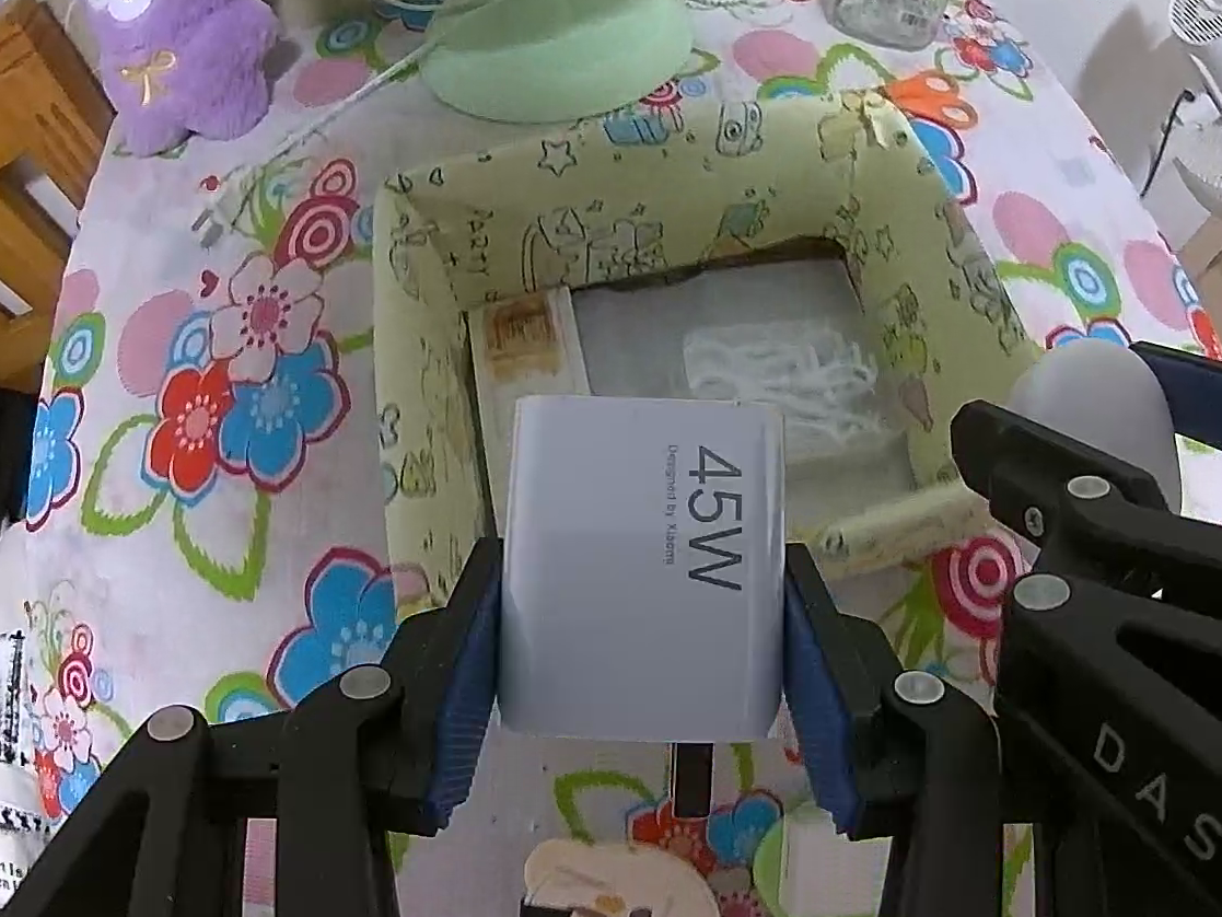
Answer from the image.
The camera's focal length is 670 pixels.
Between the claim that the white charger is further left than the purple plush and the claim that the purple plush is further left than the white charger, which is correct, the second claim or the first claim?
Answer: The second claim.
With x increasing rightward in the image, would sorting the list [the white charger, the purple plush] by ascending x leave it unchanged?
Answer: No.
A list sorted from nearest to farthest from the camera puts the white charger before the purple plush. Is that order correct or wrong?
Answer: Correct.
